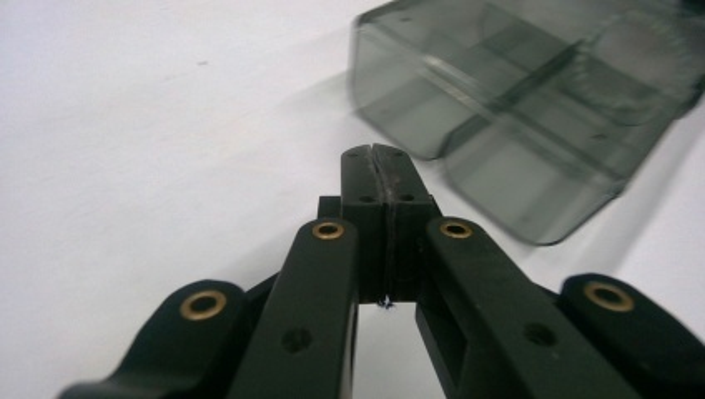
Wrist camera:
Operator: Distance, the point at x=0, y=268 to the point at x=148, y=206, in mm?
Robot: 49 mm.
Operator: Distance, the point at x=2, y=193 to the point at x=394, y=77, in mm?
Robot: 164 mm.
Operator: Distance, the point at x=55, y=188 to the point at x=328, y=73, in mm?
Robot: 142 mm.
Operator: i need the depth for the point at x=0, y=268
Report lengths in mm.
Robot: 124 mm.
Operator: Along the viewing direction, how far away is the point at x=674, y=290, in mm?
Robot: 154 mm.
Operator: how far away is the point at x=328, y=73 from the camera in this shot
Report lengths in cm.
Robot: 21.0 cm.
